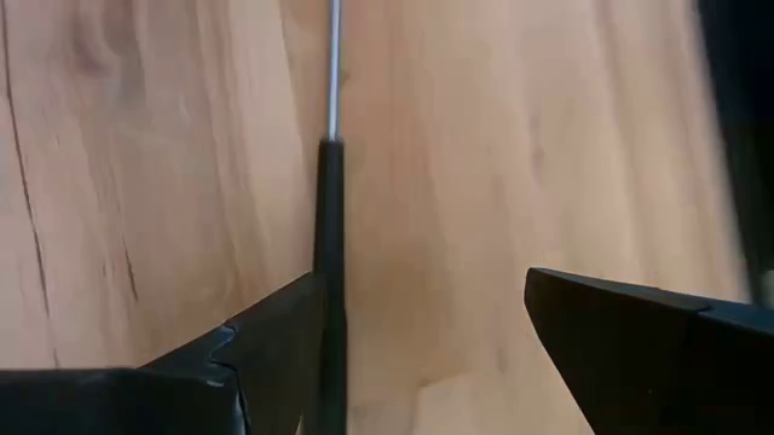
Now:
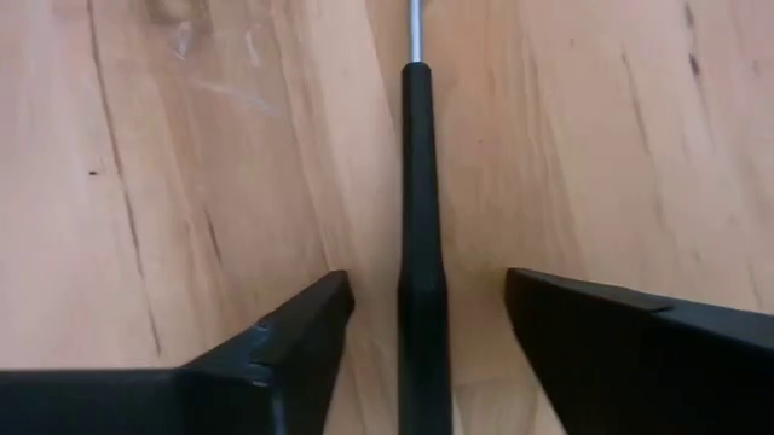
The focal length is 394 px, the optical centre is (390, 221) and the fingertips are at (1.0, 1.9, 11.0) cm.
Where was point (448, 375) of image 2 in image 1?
[345, 398]
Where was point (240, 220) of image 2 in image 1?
[160, 264]
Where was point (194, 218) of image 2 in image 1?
[112, 260]
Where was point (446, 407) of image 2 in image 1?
[344, 424]
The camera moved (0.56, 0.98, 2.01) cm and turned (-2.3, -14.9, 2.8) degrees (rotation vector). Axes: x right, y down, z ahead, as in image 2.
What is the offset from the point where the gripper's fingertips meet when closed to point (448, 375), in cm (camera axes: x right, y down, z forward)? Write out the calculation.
In image 1: (345, 398)
Lens distortion: small
Without the rotation = (345, 398) rotated by (2.3, 14.9, -2.8) degrees = (456, 380)
Disparity in x = 456 - 448 = 8 px, too small to triangulate
Estimated depth: about 9.6 cm
Right of the camera = (x - centre x) * depth / focal length = (448 - 390) * 9.6 / 394 = 1.4 cm
Down from the camera = (y - centre y) * depth / focal length = (375 - 221) * 9.6 / 394 = 3.8 cm
From the fingertips = (right, down, depth) - fingertips = (1.4, 3.8, 9.6) - (1.0, 1.9, 11.0) = (0.4, 1.9, -1.4) cm
Between the fingers? maybe
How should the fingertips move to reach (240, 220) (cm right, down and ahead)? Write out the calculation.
In image 1: (160, 264)
Lens distortion: small
Without the rotation = (160, 264) rotated by (2.3, 14.9, -2.8) degrees = (284, 252)
Disparity in x = 284 - 240 = 44 px
Pixels from centre = 284 - 390 = -106 px
Depth = (focal length * move right - pixels from centre * move ahead) / disparity = (394 * 0.56 - (-106) * 2.01) / 44 = (220.64 - (-213.06)) / 44 = 433.7 / 44 = 9.9 cm
Right of the camera = (x - centre x) * depth / focal length = (240 - 390) * 9.9 / 394 = -3.8 cm
Down from the camera = (y - centre y) * depth / focal length = (220 - 221) * 9.9 / 394 = 0.0 cm
From the fingertips = (right, down, depth) - fingertips = (-3.8, 0.0, 9.9) - (1.0, 1.9, 11.0) = (-4.8, -1.9, -1.1) cm
Between the fingers? no
